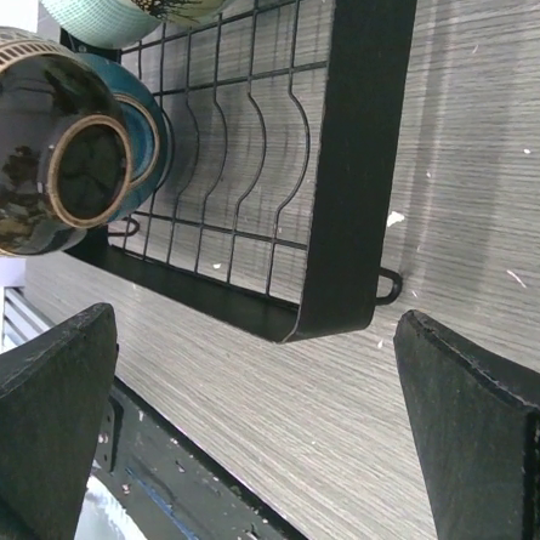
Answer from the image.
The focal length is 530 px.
Counting only the direction the gripper points, the dish rack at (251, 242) is ahead of the jaw tips by fourteen centimetres.
